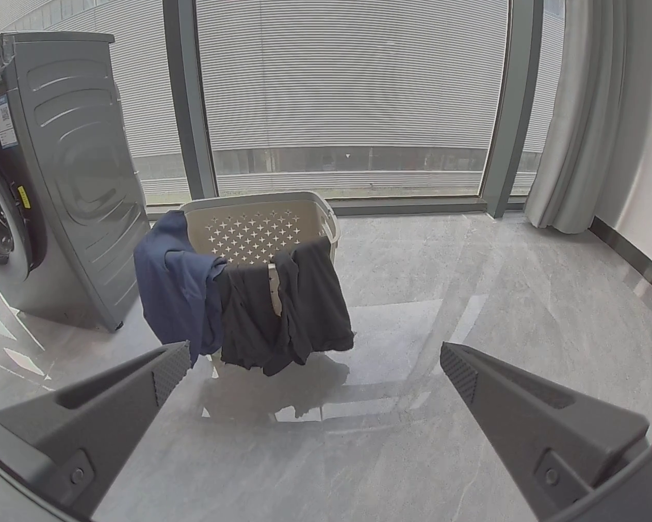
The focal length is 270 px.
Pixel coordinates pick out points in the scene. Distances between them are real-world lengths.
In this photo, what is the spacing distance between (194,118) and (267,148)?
1.160 ft

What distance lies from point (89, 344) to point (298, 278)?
2.359 feet

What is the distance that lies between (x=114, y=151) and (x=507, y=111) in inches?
63.68

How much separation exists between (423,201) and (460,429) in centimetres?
106.0

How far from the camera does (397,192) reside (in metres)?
1.331

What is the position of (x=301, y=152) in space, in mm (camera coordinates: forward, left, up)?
(1151, 109, 493)

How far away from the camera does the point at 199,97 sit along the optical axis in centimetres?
90.9

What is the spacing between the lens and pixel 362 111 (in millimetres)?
1057

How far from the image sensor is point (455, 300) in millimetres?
859

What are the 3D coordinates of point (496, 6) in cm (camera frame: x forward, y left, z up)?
(76.1, -81.7, 109.8)

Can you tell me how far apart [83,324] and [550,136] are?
1986 millimetres

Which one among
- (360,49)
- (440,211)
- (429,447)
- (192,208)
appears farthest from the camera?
(440,211)

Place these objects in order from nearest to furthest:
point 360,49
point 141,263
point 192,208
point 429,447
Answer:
point 141,263, point 429,447, point 192,208, point 360,49

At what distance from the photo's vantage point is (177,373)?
0.102m

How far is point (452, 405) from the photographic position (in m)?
0.592

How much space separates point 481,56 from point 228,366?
61.56 inches

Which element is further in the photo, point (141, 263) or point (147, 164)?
point (147, 164)

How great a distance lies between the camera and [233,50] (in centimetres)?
83.8

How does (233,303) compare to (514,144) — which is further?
(514,144)

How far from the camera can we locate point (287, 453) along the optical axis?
20.19 inches

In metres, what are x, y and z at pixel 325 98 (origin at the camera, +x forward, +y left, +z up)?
(1.007, -0.004, 0.685)

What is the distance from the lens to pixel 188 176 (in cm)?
100.7
